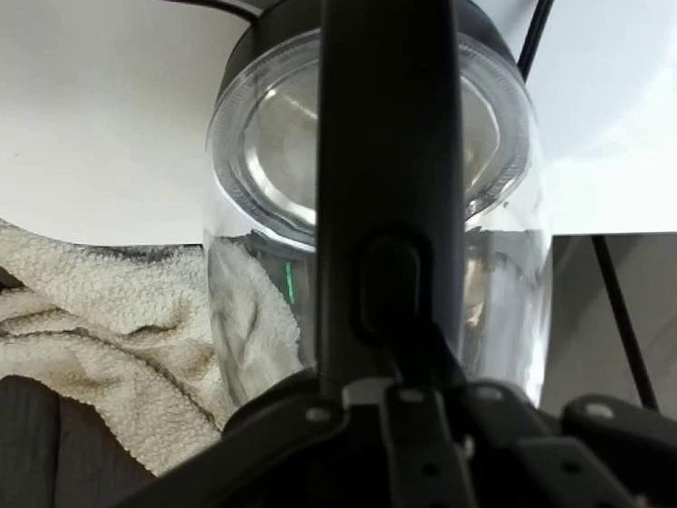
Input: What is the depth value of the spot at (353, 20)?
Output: About 17.0 cm
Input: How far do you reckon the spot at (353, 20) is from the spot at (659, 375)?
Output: About 95.2 cm
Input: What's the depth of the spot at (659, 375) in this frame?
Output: About 97.6 cm
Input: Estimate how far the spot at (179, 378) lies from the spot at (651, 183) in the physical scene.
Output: About 83.9 cm
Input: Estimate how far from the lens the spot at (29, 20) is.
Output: About 33.1 cm
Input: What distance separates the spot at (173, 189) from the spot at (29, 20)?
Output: About 13.7 cm
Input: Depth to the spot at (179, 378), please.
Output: About 110.2 cm
